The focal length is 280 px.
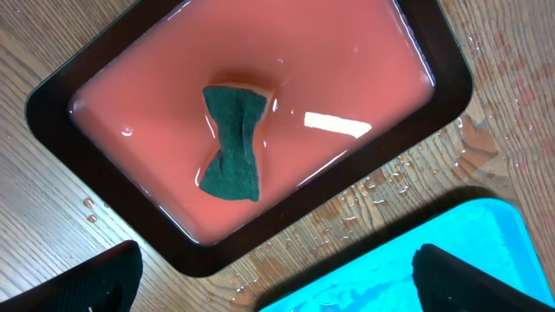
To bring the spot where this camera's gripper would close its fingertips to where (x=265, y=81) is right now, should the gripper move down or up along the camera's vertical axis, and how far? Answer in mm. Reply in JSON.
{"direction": "up", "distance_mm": 93}

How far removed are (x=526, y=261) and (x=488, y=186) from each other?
99mm

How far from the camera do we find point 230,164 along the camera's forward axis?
219mm

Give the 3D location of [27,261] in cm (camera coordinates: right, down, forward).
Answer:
(-24.4, 10.1, 27.1)

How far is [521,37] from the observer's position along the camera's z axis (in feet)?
0.74

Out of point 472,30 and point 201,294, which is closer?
point 472,30

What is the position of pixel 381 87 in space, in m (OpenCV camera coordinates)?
(0.083, -0.056, 0.227)

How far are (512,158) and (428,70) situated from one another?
0.413 feet

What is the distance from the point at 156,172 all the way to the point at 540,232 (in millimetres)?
386

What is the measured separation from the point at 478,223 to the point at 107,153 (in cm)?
34.9

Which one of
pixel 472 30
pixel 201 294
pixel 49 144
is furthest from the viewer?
pixel 201 294

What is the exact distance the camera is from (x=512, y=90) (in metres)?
0.24

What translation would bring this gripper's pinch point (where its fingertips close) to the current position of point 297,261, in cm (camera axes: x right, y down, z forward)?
(2.1, 7.3, 19.2)

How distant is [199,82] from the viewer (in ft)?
0.72

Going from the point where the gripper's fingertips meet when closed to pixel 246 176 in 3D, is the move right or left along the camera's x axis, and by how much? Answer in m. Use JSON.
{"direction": "left", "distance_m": 0.024}

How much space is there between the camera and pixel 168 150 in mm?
235

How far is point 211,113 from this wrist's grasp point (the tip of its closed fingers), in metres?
0.14

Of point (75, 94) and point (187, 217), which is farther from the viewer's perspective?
point (187, 217)

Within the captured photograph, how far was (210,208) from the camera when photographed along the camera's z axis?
25.5cm

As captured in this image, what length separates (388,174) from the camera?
0.26 meters

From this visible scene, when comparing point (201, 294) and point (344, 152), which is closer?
point (344, 152)

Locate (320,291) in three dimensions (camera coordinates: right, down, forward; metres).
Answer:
(0.044, 0.143, 0.297)

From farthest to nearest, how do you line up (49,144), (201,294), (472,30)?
(201,294)
(472,30)
(49,144)

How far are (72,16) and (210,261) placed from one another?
221 millimetres

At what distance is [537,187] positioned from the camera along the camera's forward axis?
272mm

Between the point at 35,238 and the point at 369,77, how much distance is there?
0.34 m

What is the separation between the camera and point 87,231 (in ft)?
0.87
